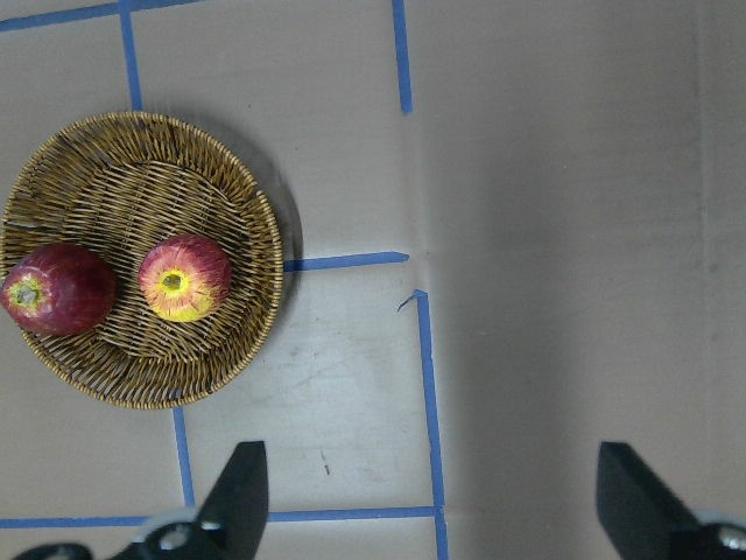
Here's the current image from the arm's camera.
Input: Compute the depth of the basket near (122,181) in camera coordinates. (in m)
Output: approximately 0.477 metres
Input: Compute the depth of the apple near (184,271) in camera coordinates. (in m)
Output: approximately 0.417 metres
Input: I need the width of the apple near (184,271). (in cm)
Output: approximately 7.0 centimetres
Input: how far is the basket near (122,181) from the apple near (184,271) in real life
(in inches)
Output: approximately 5.0 inches
